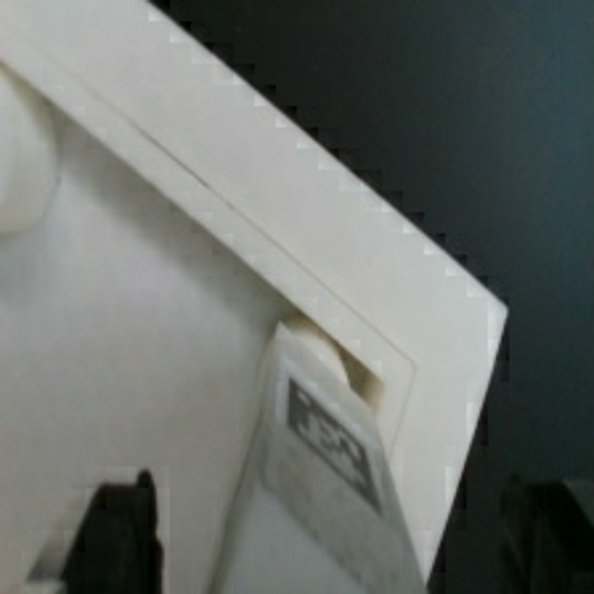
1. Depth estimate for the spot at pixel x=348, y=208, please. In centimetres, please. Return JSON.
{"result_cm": 12.5}
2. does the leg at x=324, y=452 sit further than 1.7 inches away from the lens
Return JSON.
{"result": true}
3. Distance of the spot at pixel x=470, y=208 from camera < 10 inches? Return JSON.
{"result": true}
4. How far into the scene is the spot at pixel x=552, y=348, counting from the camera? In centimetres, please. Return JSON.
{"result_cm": 15.6}
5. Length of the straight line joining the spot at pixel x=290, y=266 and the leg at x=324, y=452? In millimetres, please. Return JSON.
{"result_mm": 51}
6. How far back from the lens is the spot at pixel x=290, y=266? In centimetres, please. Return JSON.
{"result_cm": 12.7}
